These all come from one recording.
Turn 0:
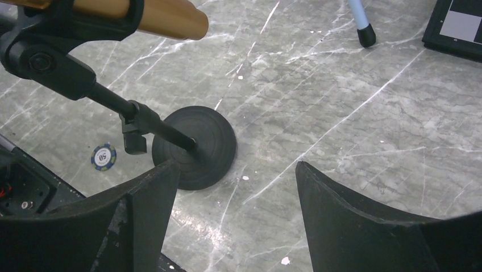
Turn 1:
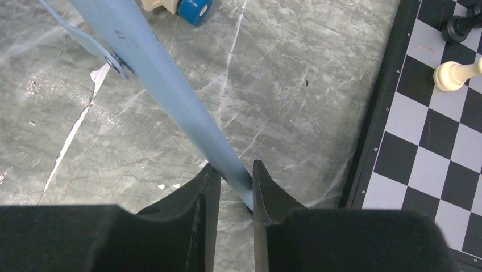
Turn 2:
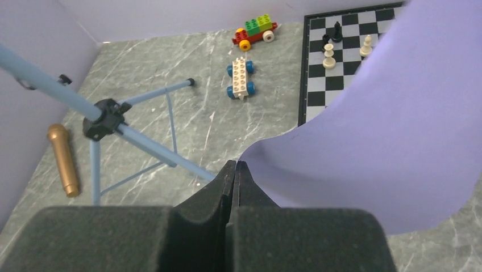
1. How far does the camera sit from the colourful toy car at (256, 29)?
I'd say 24.0 in.
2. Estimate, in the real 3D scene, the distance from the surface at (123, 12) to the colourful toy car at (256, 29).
Estimated: 16.8 in.
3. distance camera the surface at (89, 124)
Around 12.9 in.
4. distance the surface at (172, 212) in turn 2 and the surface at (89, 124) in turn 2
That's roughly 13.9 in.
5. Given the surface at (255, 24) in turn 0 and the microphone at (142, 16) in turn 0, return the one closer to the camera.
The microphone at (142, 16) in turn 0, I think.
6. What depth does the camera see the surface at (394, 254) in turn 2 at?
14.4 in or so.
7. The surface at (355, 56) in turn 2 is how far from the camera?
Looks like 20.3 in.
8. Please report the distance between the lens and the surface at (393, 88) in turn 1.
8.1 in from the camera.
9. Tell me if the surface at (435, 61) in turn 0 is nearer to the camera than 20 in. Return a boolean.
true
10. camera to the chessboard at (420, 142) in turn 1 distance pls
8.2 in from the camera.
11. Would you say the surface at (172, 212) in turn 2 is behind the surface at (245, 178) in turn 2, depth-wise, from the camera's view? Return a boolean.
false
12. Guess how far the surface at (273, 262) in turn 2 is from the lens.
It's 1.2 in away.
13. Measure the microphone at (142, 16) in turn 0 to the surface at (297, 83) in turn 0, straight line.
The distance is about 9.2 in.
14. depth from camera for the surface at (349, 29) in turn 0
It's about 13.5 in away.
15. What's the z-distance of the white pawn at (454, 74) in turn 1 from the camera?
Looks like 8.1 in.
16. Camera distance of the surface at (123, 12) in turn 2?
Its depth is about 28.9 in.
